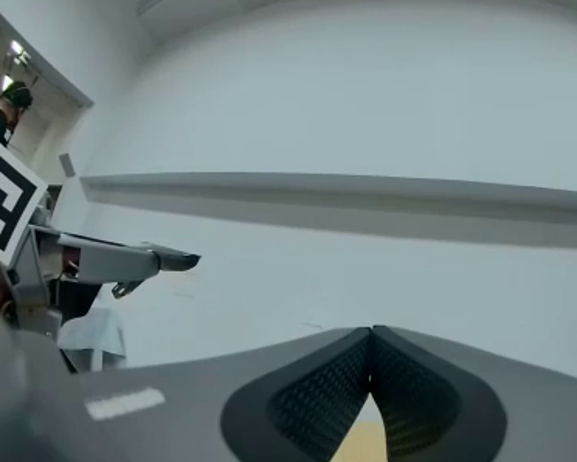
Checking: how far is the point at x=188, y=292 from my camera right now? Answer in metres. Approximately 1.088 metres.
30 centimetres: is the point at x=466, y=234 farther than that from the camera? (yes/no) Yes.
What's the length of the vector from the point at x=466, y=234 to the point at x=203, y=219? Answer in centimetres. Approximately 113.3 centimetres.
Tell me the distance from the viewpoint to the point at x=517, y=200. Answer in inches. Approximately 21.0 inches.
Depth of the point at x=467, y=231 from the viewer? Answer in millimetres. Approximately 634 millimetres.
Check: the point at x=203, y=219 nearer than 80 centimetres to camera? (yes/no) No.
